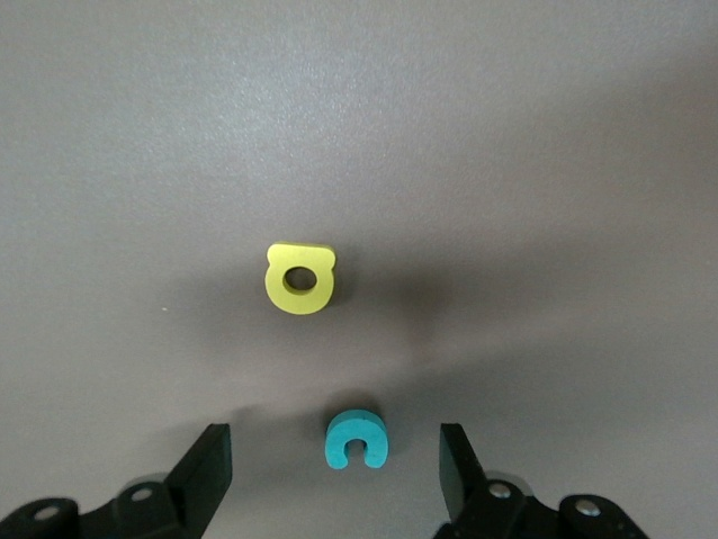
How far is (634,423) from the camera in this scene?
17.6 centimetres

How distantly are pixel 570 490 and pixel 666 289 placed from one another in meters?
0.091

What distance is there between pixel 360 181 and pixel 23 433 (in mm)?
162

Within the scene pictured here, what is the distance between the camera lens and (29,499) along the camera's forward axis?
172 millimetres

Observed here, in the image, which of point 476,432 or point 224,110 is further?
point 476,432

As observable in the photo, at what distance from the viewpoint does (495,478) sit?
0.370 ft

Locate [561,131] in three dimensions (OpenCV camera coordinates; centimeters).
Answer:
(7.3, -5.0, 15.8)

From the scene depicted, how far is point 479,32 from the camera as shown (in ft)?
0.497

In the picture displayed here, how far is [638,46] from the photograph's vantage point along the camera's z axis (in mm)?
154

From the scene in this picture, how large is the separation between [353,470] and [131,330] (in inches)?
4.06

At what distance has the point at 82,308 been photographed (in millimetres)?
161

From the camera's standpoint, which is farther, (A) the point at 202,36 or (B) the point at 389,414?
(B) the point at 389,414

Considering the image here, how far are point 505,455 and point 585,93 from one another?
0.143m

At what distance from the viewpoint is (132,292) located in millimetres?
161

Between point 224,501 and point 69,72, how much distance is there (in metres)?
0.169

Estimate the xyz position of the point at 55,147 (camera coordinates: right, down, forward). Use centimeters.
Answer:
(-10.6, -4.3, 15.3)

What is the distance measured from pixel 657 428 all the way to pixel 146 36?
245 millimetres

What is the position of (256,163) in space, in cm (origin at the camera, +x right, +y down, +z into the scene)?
(-3.7, -3.8, 15.6)

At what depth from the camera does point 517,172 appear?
0.159 meters

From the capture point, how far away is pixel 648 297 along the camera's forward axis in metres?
0.168
